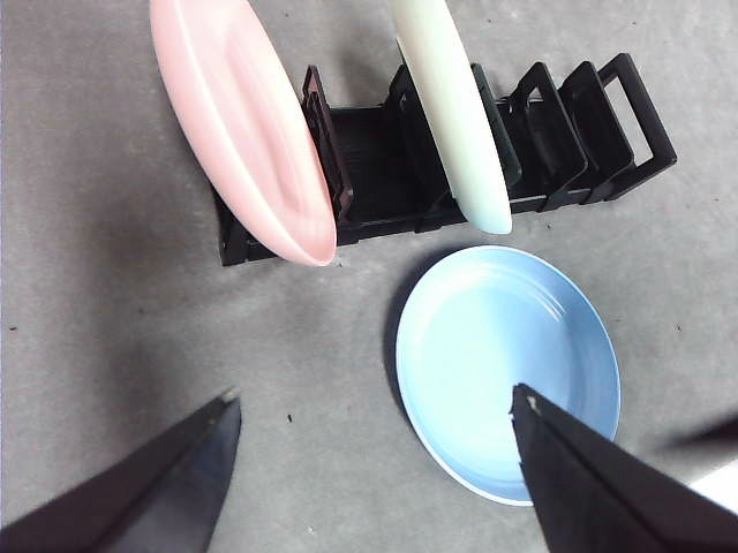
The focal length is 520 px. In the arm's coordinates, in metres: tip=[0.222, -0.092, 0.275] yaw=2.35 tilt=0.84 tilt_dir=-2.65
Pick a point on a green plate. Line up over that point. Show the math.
Green plate: pixel (450, 104)
Spot straight below the gripper: (260, 480)
Gap right in the picture ≈ 0.068 m
Gap up in the picture ≈ 0.186 m
Picture right, in the arm's axes = (cos(yaw), sin(yaw)) = (cos(2.35), sin(2.35)) = (-0.703, 0.711)
Picture up, in the arm's axes = (-sin(yaw), cos(yaw)) = (-0.711, -0.703)
Move = gap right × picture right + gap up × picture up = 0.068 × (-0.703, 0.711) + 0.186 × (-0.711, -0.703) = (-0.180, -0.082) m
New position = tip + move = (0.222, -0.092) + (-0.180, -0.082) = (0.042, -0.174) m
Length of the move = √((-0.180)² + (-0.082)²) = 0.198 m
Lined up already (within 0.02 m)? 0.198 ≥ 0.02, so no
